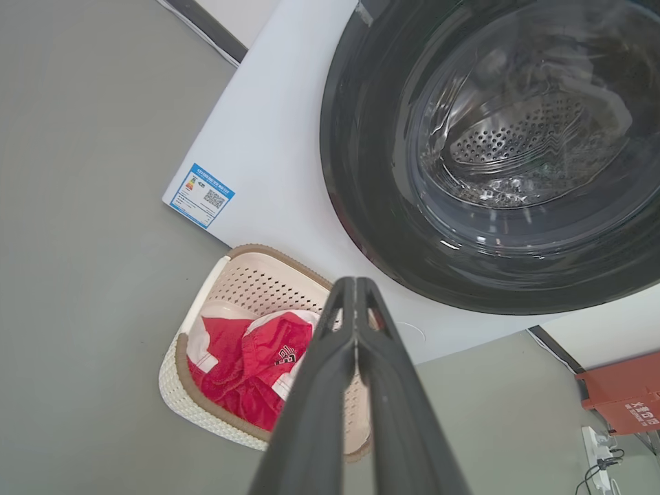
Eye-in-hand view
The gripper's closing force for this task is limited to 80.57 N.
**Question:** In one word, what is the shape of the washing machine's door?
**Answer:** Round

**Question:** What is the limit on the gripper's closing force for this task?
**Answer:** The gripper's closing force is limited to 80.57 N.

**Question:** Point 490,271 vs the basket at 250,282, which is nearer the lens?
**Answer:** point 490,271

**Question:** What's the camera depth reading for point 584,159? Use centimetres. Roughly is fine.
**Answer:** 38

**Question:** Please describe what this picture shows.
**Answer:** The picture shows a white front-loading washing machine with a dark round door, beside a light-coloured basket holding red and white fabric on a grey floor, with a grey gripper in the foreground.

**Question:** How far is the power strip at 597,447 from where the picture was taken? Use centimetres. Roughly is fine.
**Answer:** 106

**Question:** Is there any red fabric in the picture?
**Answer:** Yes, there is red fabric in the picture.

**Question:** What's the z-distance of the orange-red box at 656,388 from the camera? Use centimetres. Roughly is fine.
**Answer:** 110

